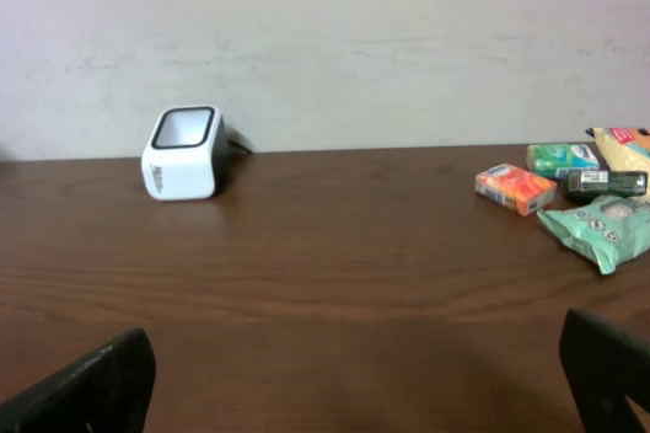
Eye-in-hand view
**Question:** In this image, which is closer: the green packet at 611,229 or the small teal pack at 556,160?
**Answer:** The nearer one is the green packet.

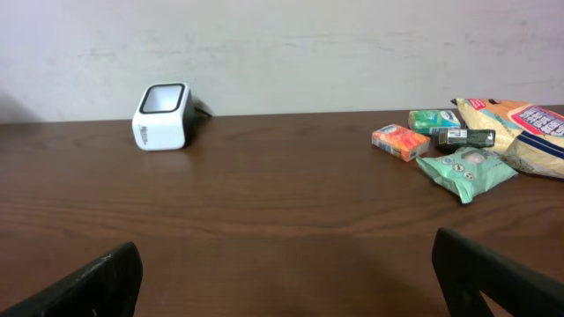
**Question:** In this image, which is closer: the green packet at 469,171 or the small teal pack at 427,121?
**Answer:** The nearer one is the green packet.

